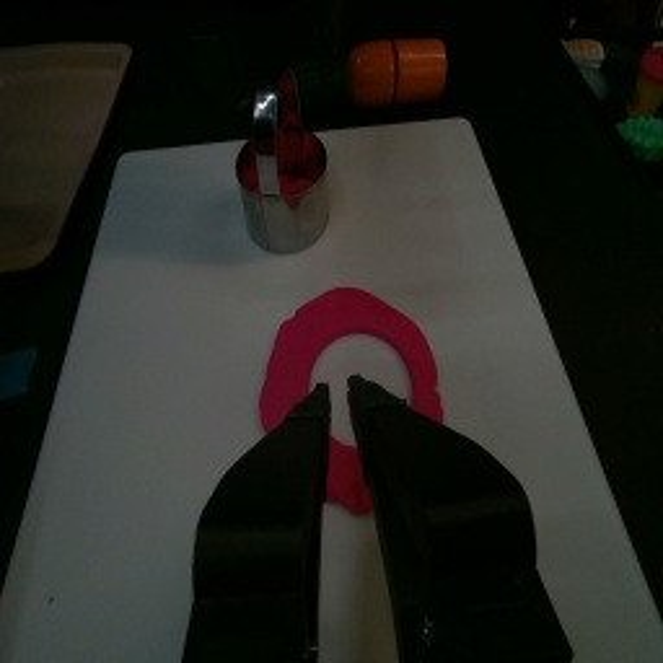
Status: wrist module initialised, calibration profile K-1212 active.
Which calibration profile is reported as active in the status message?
K-1212
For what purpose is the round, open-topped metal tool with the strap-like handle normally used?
Cutting round shapes from dough
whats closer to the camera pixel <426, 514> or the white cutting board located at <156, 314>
pixel <426, 514>
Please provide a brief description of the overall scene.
A dark two-fingered gripper is positioned above a board in dim light, with a flattened ring of soft material beneath its fingertips. A round metal object with a strap-like handle stands further back on the board. Part of a tray and several other items are visible on the dark surface around it.
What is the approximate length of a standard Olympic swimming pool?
A standard Olympic swimming pool is 50 metres long.
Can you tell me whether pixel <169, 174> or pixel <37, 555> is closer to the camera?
pixel <37, 555>
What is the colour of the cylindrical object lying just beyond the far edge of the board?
Orange
